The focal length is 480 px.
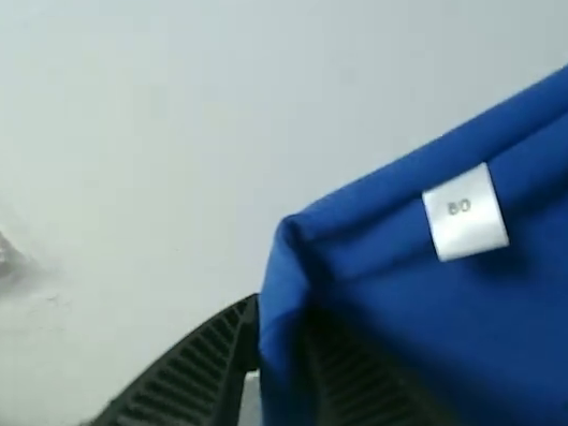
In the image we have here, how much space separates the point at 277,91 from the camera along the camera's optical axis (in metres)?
0.434

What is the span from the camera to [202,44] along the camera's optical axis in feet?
1.382

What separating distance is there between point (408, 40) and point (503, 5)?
0.078 metres

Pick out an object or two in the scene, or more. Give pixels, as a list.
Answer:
- tag (462, 224)
- shirt (497, 320)

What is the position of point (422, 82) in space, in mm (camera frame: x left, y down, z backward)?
(-121, -114, -422)

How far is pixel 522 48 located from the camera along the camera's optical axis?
0.404m

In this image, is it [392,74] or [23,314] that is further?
[23,314]

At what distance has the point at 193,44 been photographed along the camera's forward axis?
0.422 metres

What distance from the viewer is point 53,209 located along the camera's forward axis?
1.638ft

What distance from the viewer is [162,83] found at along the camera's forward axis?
438 millimetres

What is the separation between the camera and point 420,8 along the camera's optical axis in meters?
0.397

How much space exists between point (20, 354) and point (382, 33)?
538 mm

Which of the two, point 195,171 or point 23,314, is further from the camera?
point 23,314

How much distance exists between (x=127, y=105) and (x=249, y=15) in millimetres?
138

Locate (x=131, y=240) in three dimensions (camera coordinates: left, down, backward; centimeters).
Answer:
(15.8, 2.9, -51.1)

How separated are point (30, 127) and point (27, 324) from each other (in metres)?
0.239

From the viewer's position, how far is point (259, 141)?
0.455m
